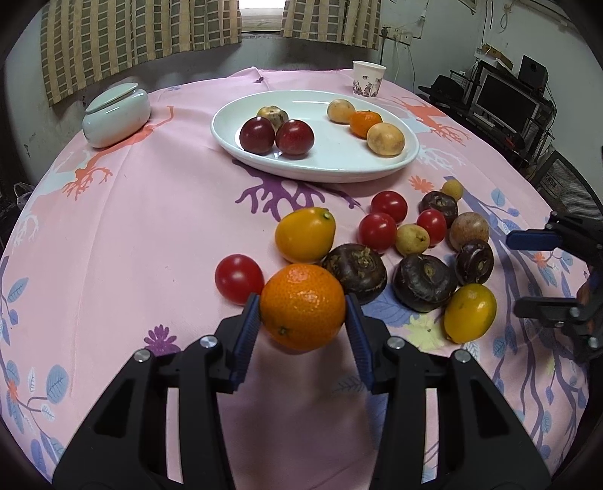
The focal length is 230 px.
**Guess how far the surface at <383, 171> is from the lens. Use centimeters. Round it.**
18

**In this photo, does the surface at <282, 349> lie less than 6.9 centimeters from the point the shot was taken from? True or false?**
false

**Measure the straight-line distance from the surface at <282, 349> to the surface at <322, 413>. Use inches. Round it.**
2

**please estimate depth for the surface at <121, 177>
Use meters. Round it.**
0.20

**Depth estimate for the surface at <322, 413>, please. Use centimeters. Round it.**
10

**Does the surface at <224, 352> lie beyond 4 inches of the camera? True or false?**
false

